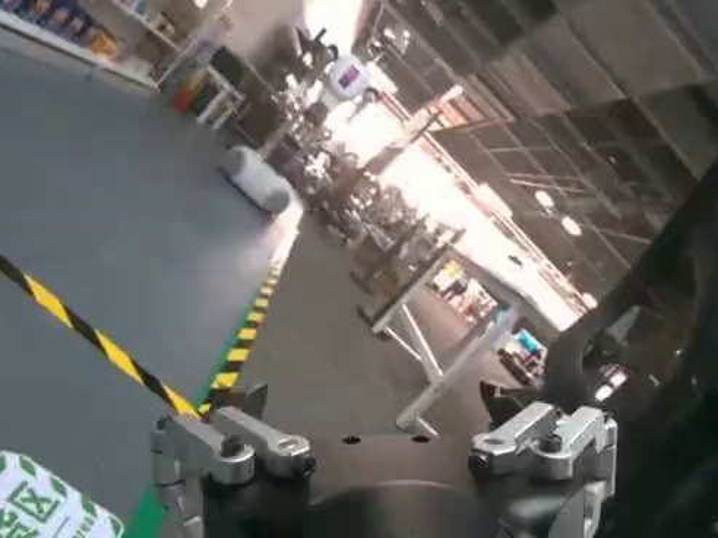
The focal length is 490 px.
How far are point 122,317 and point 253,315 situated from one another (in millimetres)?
737

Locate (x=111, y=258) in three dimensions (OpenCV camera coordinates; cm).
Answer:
(-70.7, -3.1, 137.3)

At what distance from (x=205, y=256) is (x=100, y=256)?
66.1 cm

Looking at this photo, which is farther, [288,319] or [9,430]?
[288,319]

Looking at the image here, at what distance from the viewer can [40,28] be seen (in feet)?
7.37

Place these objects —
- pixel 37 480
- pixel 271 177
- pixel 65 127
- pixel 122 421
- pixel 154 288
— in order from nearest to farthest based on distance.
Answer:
pixel 37 480 < pixel 122 421 < pixel 154 288 < pixel 65 127 < pixel 271 177

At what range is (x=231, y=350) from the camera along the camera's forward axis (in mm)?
1490

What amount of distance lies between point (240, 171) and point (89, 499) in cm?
320.8

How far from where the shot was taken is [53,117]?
1.94 m

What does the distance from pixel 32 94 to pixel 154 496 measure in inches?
73.62

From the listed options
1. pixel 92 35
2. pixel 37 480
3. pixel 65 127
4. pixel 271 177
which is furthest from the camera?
pixel 271 177

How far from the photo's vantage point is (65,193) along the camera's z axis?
147.4cm

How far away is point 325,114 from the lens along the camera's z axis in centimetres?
372.7

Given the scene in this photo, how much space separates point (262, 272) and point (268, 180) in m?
1.48

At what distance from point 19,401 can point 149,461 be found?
23.8 centimetres

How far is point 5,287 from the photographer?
93.3cm

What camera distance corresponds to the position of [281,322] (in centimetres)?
206.9

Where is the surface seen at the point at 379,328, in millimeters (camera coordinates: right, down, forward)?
(147, 431, 3532)

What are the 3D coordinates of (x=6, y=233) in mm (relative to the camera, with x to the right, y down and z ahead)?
(-797, -81, 1079)

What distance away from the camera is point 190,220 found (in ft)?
7.38

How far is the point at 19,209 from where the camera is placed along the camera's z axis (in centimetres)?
120.1

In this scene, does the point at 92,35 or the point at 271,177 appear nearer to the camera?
the point at 92,35

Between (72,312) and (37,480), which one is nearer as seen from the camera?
(37,480)
